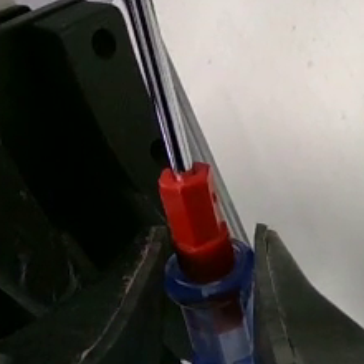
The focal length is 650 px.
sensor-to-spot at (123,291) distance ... 4.1 inches
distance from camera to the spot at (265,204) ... 18.8 inches
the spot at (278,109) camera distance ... 18.5 inches
